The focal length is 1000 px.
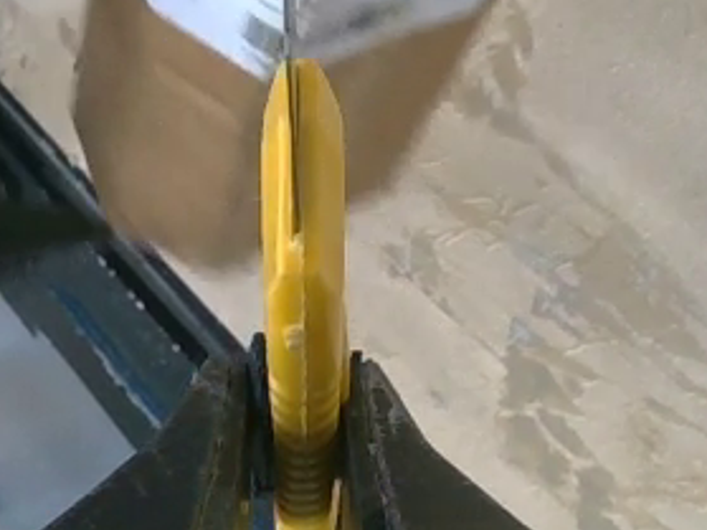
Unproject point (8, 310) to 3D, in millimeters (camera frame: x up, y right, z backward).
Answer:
(-30, -223, -635)

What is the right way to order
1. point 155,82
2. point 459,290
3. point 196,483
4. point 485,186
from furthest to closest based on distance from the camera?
point 459,290 → point 485,186 → point 155,82 → point 196,483

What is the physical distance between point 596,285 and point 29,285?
41.2 centimetres

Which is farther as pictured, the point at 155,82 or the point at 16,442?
the point at 16,442

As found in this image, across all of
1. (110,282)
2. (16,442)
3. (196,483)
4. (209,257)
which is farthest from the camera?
(16,442)

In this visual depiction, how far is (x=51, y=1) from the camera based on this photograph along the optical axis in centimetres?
44.1

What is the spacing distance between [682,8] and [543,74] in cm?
4.3

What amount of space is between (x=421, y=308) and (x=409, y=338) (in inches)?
0.63

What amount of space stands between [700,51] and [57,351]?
1.515 feet

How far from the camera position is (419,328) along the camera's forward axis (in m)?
0.33

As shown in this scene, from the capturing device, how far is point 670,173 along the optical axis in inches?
9.33

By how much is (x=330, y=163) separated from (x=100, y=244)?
1.389 ft

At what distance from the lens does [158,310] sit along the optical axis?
0.48 metres

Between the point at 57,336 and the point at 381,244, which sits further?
the point at 57,336

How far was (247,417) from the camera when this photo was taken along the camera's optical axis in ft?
0.40

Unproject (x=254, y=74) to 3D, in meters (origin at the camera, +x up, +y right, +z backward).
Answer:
(0.040, -0.021, -0.207)

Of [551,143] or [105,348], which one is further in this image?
[105,348]

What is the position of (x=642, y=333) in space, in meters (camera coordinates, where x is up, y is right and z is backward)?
(-0.018, 0.075, -0.262)

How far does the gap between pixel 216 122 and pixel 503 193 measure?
9.4 centimetres

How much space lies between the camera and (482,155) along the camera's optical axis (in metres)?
0.28

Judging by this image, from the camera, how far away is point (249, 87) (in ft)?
0.69

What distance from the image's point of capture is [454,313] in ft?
1.03

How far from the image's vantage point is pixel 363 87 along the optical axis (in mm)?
242
